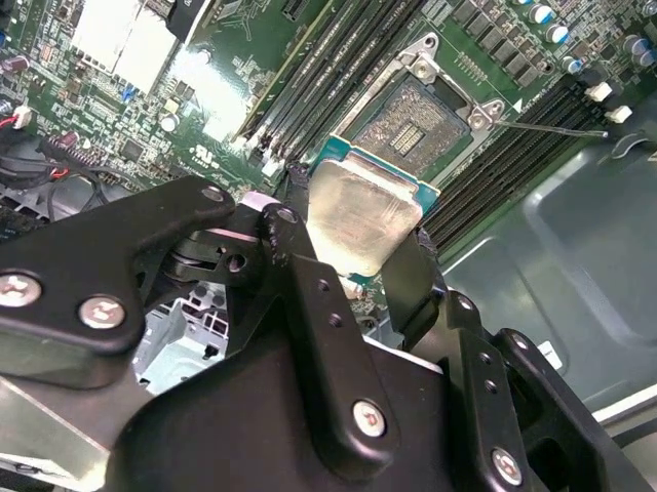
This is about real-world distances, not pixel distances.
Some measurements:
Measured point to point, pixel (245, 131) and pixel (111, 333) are 208 millimetres apart.
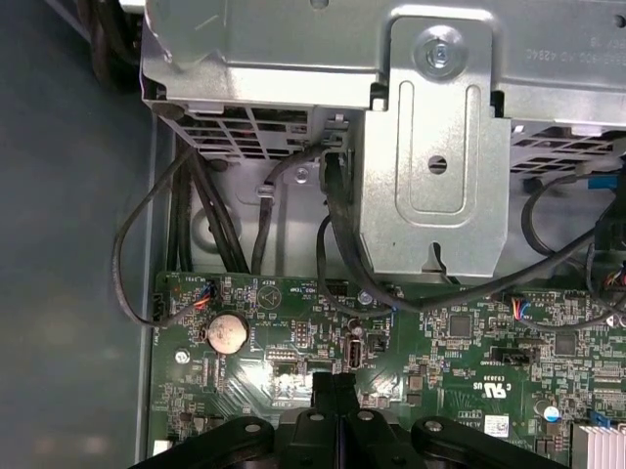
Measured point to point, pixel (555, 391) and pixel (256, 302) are 167 millimetres apart.
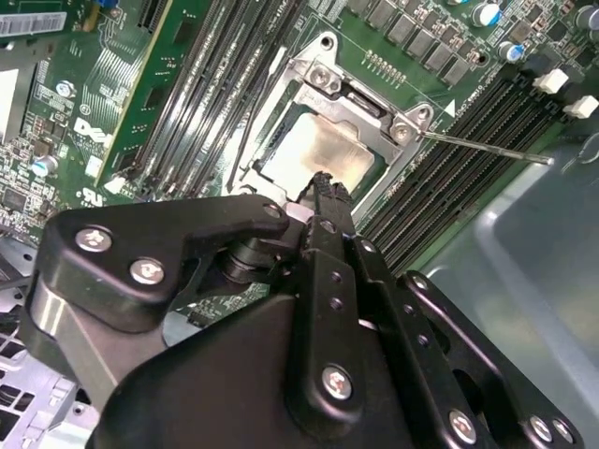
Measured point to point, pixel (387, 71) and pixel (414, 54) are 13 millimetres apart.
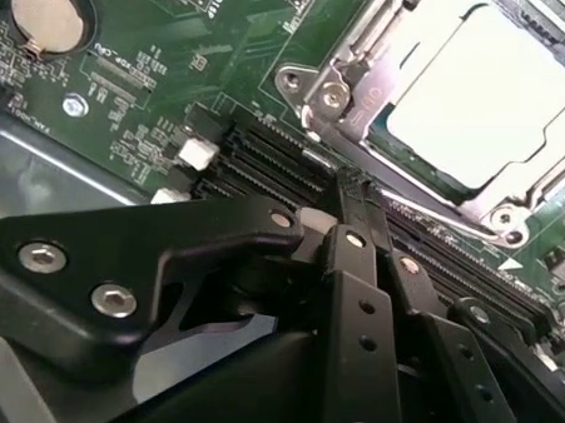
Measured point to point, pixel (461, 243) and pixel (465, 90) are 59 millimetres apart.
